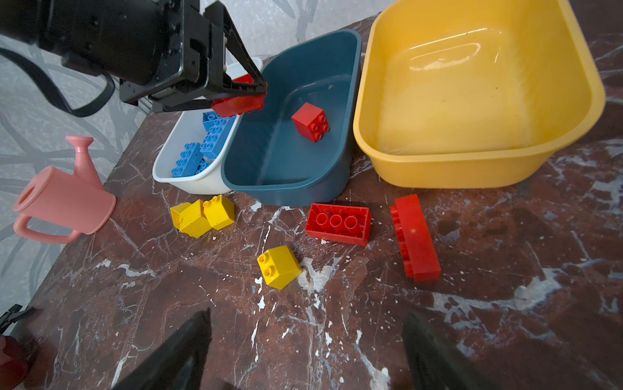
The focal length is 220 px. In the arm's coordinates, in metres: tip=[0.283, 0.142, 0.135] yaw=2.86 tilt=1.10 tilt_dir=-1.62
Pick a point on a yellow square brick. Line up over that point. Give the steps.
Yellow square brick: at (280, 267)
Spot straight below the gripper: (365, 337)
Gap right in the image: about -0.073 m
Gap up in the image: about 0.058 m
Image right, in the arm's axes = (cos(yaw), sin(yaw)) = (cos(2.86), sin(2.86)) = (-0.961, 0.278)
Image up, in the arm's axes = (-sin(yaw), cos(yaw)) = (-0.278, -0.961)
Move = gap right * image right + gap up * image up = -0.073 * (-0.961, 0.278) + 0.058 * (-0.278, -0.961) = (0.054, -0.076) m
New position = tip + move = (0.283, 0.142) + (0.054, -0.076) = (0.337, 0.066) m
Length of the move = sqrt(0.054^2 + (-0.076)^2) = 0.093 m
Lined up before the move (within 0.02 m)? 0.093 >= 0.02, so no
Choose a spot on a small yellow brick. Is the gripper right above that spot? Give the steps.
Small yellow brick: at (195, 226)
Spot straight below the gripper: (365, 337)
Gap right in the image: about -0.220 m
Gap up in the image: about 0.131 m
Image right, in the arm's axes = (cos(yaw), sin(yaw)) = (cos(2.86), sin(2.86)) = (-0.961, 0.278)
Image up, in the arm's axes = (-sin(yaw), cos(yaw)) = (-0.278, -0.961)
Move = gap right * image right + gap up * image up = -0.220 * (-0.961, 0.278) + 0.131 * (-0.278, -0.961) = (0.175, -0.187) m
New position = tip + move = (0.283, 0.142) + (0.175, -0.187) = (0.458, -0.045) m
Length of the move = sqrt(0.175^2 + (-0.187)^2) = 0.256 m
Lined up (within 0.02 m)? 0.256 >= 0.02, so no
